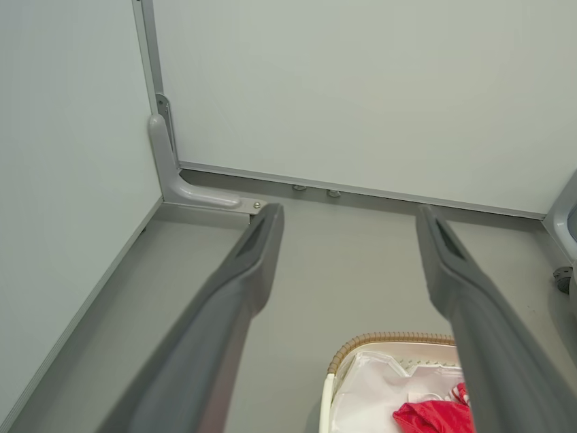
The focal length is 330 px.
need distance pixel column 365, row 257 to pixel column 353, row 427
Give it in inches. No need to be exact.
approx 14 inches

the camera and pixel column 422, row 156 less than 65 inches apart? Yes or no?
Yes

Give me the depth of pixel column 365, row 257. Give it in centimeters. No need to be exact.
The depth is 73 centimeters.

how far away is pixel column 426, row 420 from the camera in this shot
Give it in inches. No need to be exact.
I'd say 16 inches.

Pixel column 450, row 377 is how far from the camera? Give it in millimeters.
449 millimeters, roughly.

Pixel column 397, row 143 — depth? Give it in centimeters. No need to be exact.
That's 70 centimeters.

